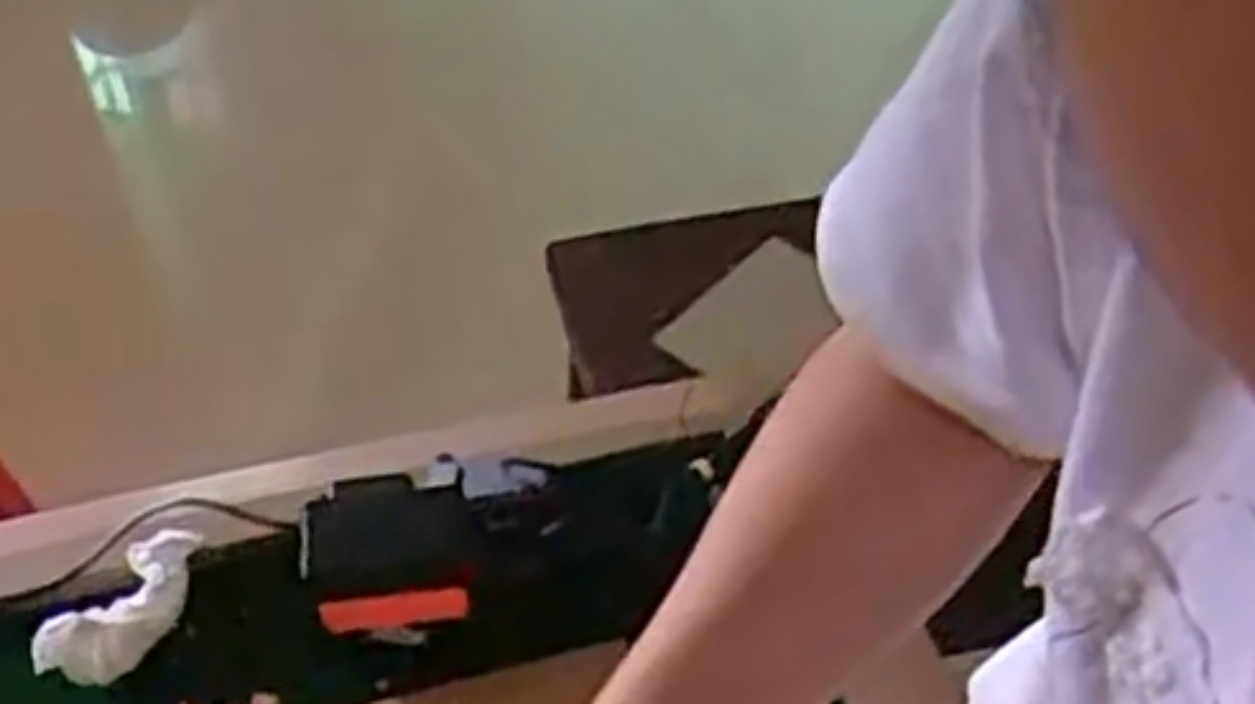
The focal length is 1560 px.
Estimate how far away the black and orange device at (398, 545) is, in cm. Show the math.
Edges: (300, 555), (476, 555)
Real size: about 8.2 cm
Apparent size = 476 - 300 = 176 px
Depth = focal length * real size / apparent size = 1560 * 8.2 / 176 = 72.7 cm
